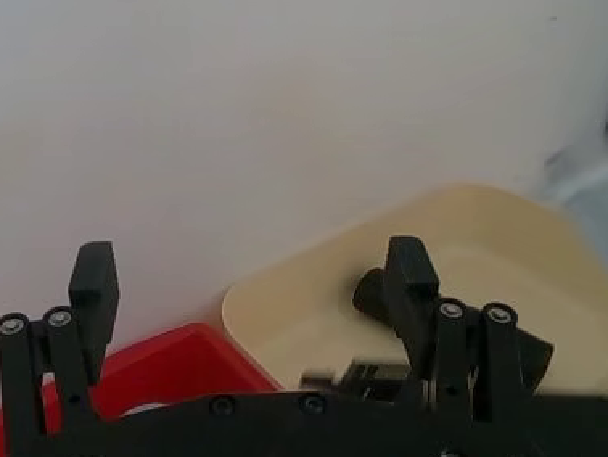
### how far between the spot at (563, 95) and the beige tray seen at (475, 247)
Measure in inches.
10.1

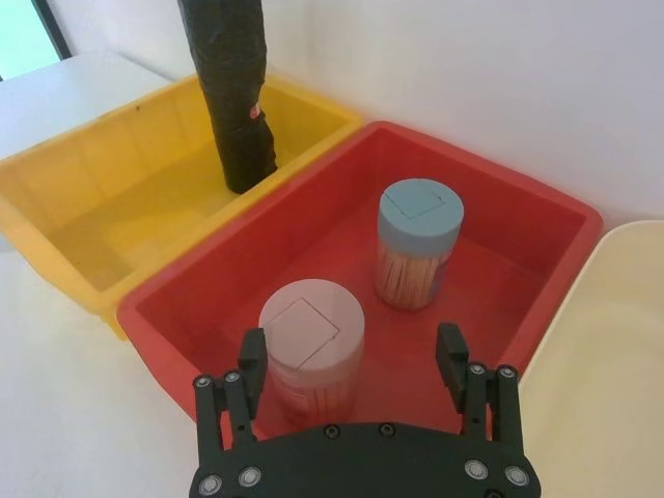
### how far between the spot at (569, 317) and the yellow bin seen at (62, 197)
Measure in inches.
15.7

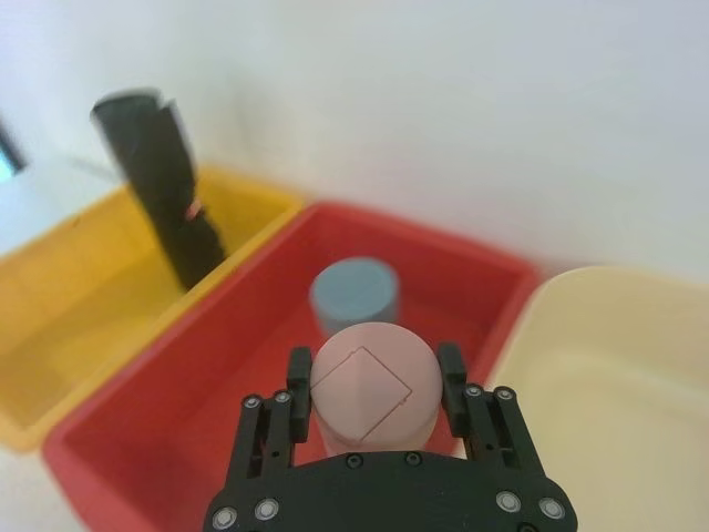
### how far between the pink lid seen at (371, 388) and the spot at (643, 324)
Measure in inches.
8.5

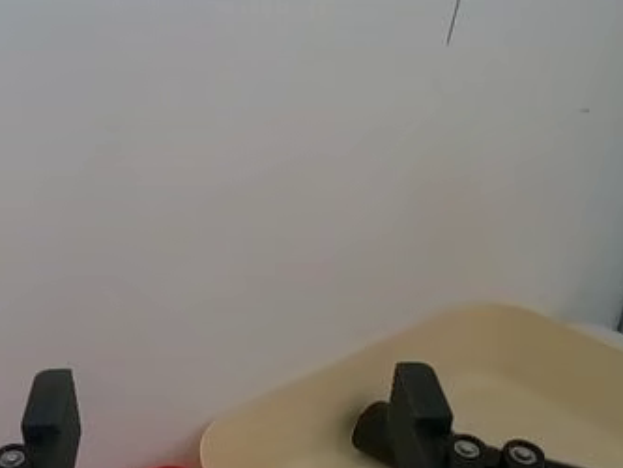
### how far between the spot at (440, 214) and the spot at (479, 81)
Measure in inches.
4.2

